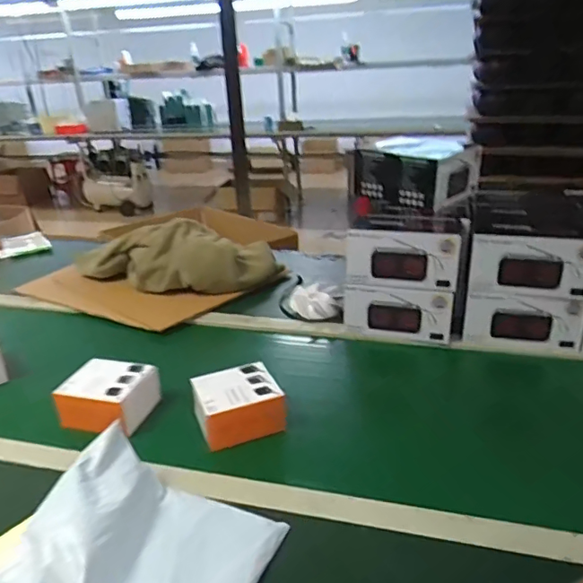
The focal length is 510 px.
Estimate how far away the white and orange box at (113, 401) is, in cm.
77.8
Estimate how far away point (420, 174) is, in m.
1.052
